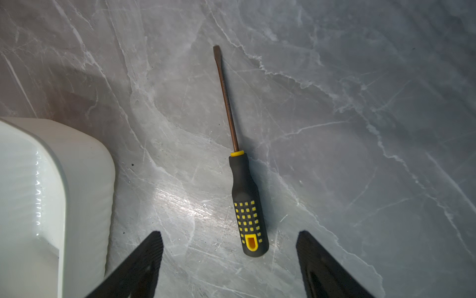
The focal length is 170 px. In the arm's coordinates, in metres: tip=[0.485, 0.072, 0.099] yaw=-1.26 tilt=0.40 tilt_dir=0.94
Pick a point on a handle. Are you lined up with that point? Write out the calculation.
Handle: pixel (247, 201)
Going straight down, the gripper lands at: (247, 194)
Gap right in the image ≈ -0.001 m
Gap up in the image ≈ -0.006 m
Image right, in the arm's axes = (cos(yaw), sin(yaw)) = (cos(-1.26), sin(-1.26)) = (0.306, -0.952)
Image up, in the arm's axes = (-sin(yaw), cos(yaw)) = (0.952, 0.306)
Move = gap right × image right + gap up × image up = -0.001 × (0.306, -0.952) + (-0.006) × (0.952, 0.306) = (-0.006, -0.001) m
Target = tip + move = (0.485, 0.072) + (-0.006, -0.001) = (0.479, 0.071) m
Distance to move = √((-0.006)² + (-0.001)²) = 0.006 m
Lined up (within 0.02 m)? 0.006 < 0.02, so yes
